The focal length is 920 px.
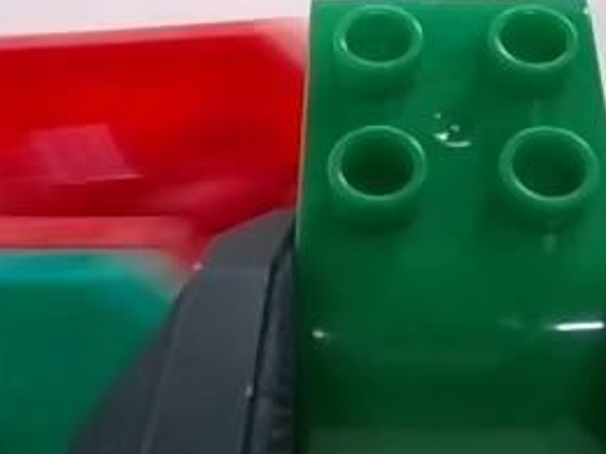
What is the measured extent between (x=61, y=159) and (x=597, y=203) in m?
0.265

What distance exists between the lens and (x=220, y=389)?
0.220 ft

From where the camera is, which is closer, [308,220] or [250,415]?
[250,415]

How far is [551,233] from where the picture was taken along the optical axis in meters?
0.085

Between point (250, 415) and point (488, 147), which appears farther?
point (488, 147)

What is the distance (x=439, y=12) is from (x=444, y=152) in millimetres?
19

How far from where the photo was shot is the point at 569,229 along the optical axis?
8.5 cm

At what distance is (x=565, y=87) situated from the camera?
93 millimetres

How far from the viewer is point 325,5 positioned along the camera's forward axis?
0.103 m

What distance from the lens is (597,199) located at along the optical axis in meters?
0.086

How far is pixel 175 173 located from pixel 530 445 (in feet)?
0.821

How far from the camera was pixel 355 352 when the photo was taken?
8.3 cm

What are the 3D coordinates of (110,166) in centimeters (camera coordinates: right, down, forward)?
(-6.6, -2.1, 32.6)

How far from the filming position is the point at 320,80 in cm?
9.8

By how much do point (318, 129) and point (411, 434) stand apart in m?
0.032

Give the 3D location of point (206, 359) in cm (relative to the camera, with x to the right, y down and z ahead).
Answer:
(-0.7, 1.0, 7.1)

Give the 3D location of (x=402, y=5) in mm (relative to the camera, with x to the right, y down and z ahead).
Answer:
(11, -25, 102)

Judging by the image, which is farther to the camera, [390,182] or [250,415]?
[390,182]

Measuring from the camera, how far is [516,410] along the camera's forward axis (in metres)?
0.082

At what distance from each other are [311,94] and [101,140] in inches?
9.82
